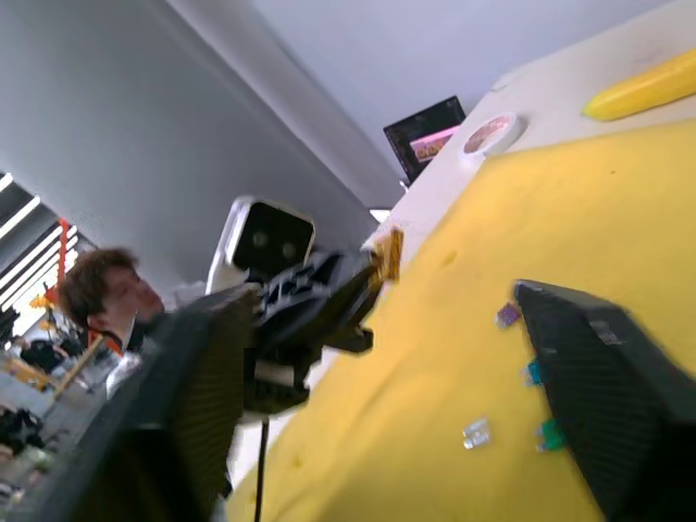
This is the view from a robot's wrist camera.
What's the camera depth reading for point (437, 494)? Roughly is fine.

Around 27 centimetres.

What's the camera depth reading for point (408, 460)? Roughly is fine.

Around 31 centimetres.

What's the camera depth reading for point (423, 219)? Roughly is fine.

Around 62 centimetres.

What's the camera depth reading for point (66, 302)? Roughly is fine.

Around 104 centimetres.

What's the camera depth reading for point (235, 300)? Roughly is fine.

Around 9 centimetres.

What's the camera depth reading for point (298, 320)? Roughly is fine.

Around 16 centimetres.

